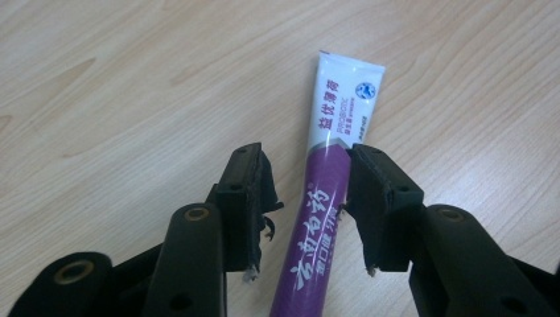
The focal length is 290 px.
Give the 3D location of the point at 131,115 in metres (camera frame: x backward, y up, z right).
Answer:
(-0.204, 0.031, -0.106)

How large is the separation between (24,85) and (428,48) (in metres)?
0.298

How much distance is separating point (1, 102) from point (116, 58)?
8.9 centimetres

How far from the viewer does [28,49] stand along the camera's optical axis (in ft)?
0.708

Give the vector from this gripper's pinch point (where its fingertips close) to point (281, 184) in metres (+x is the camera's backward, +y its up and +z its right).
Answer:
(-0.078, -0.010, -0.008)

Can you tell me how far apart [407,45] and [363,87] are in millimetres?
55

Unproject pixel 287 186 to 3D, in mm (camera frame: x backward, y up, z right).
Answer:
(-191, -19, 5)

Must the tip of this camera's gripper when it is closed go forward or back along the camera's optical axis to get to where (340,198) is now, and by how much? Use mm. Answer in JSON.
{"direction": "forward", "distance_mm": 51}

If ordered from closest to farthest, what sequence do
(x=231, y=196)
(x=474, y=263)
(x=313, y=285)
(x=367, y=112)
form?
1. (x=474, y=263)
2. (x=231, y=196)
3. (x=313, y=285)
4. (x=367, y=112)

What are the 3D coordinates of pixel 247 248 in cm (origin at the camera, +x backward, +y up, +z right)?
(-7.8, -2.5, -0.9)

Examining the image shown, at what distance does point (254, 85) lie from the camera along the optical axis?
20.5cm

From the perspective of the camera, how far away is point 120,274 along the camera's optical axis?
62mm

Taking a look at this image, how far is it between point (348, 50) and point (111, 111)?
0.578 ft

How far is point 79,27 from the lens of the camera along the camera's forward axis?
0.716ft

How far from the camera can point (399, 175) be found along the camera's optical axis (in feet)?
0.266

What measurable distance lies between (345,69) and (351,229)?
0.106m

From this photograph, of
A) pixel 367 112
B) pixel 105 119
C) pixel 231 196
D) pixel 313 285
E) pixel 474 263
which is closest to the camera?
pixel 474 263

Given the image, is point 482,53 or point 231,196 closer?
point 231,196

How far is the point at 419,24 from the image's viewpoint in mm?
210

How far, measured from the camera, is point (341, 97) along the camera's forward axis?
0.187 m

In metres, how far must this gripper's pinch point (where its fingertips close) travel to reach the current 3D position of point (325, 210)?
0.053

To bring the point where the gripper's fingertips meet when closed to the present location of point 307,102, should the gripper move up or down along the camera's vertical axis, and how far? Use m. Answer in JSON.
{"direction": "up", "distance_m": 0.047}

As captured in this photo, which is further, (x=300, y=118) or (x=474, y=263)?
(x=300, y=118)

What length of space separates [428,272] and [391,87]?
0.162 metres

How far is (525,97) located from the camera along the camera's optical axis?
7.77 inches

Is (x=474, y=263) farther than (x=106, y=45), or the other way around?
(x=106, y=45)

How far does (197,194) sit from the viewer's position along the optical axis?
19.2cm
